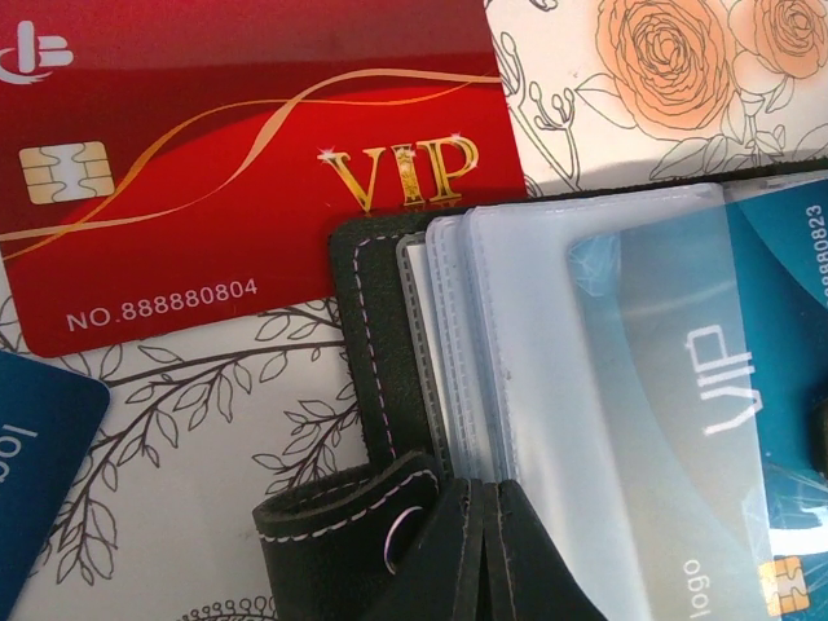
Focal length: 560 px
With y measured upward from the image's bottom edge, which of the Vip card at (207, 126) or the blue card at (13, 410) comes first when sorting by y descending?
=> the Vip card
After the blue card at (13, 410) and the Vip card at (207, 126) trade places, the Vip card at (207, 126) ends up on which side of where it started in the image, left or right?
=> left
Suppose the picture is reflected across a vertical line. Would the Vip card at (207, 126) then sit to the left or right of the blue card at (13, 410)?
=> left
